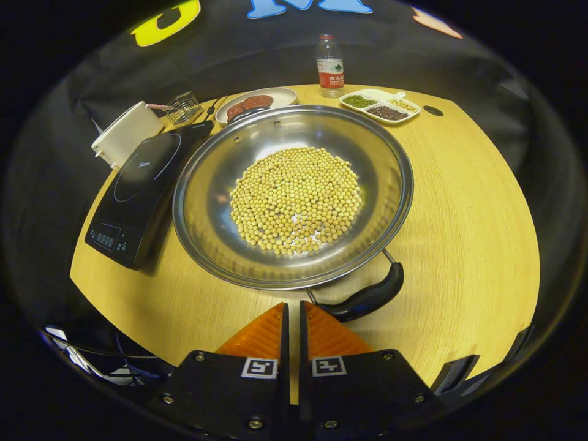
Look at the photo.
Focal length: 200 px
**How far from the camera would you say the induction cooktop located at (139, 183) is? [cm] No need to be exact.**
Depth: 26 centimetres.

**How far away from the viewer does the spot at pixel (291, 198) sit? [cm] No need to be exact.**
The spot at pixel (291, 198) sits about 24 centimetres away.

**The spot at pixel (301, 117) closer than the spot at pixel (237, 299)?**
nope

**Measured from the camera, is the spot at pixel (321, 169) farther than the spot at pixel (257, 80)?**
nope

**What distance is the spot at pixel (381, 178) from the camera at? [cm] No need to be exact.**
20 centimetres or so.

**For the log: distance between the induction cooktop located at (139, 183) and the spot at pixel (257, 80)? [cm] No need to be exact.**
roughly 51 centimetres

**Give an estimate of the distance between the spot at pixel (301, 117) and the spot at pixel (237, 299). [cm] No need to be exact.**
Close to 28 centimetres.

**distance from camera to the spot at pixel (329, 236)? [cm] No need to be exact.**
Maybe 21 centimetres.

